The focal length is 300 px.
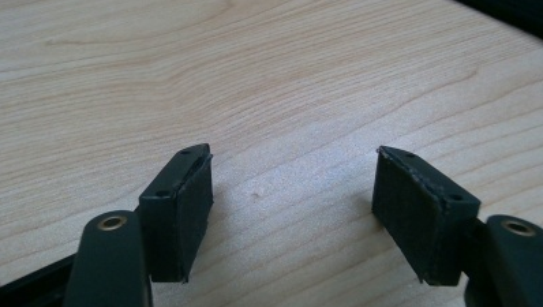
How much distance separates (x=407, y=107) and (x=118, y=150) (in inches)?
4.87

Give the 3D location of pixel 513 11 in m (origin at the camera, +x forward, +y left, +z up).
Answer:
(0.162, -0.131, 0.077)

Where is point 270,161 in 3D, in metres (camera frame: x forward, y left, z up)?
(0.117, 0.000, -0.003)

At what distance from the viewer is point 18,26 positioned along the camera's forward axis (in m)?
0.153

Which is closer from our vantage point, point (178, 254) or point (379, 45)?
point (178, 254)

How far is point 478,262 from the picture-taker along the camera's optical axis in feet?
0.204

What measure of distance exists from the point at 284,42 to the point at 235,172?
0.250 ft

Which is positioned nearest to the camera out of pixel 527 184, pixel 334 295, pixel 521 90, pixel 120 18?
pixel 334 295

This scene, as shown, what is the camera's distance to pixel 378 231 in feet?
0.340

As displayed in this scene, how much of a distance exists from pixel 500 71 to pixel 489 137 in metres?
0.042

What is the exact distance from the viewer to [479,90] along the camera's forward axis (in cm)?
13.7

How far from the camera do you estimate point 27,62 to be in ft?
0.461

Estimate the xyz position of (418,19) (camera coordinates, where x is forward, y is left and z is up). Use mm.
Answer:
(161, -80, 73)

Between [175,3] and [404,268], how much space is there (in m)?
0.171

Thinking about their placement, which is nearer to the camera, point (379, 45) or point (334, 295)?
point (334, 295)

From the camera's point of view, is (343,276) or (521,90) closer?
(343,276)

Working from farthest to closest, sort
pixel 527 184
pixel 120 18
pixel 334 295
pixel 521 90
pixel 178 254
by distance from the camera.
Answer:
pixel 120 18 > pixel 521 90 > pixel 527 184 > pixel 334 295 > pixel 178 254

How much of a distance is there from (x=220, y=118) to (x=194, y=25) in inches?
2.52

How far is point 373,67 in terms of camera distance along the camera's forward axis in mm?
143

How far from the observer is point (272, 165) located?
0.116 metres

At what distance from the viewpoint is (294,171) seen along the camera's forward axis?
0.115 m

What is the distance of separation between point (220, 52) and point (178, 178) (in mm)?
92

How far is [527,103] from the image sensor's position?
134mm
